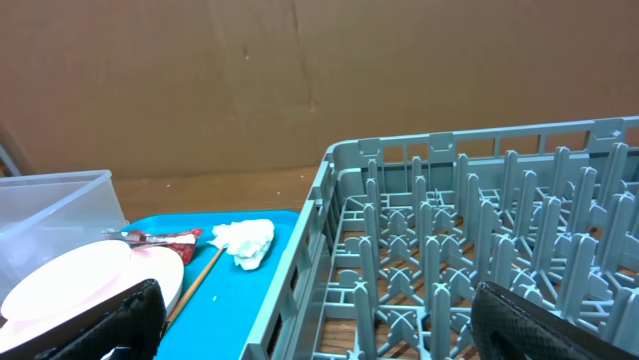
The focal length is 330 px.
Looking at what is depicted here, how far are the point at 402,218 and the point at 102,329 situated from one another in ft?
1.156

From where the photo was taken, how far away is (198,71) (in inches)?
23.85

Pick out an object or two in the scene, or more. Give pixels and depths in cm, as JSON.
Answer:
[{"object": "tissue", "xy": [245, 240], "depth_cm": 38.8}]

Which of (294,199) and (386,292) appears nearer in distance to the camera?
(386,292)

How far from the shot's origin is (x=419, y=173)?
392 mm

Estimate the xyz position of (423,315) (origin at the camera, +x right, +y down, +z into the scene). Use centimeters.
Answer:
(9.3, 11.8, 27.9)

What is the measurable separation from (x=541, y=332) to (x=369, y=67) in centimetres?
52.4

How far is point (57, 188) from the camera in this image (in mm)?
529

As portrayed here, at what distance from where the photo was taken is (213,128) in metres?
0.652

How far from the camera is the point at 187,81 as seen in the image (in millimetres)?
620

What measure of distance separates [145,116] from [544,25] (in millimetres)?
729

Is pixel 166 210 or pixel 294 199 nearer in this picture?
pixel 294 199

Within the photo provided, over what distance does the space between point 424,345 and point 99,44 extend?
743mm

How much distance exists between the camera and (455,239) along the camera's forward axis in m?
0.370

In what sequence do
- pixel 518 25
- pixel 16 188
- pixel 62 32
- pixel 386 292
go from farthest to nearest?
pixel 62 32
pixel 16 188
pixel 518 25
pixel 386 292

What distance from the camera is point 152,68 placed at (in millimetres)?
623

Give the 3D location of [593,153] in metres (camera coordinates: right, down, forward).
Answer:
(0.335, -0.030, 0.388)

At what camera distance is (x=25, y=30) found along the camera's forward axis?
2.127ft
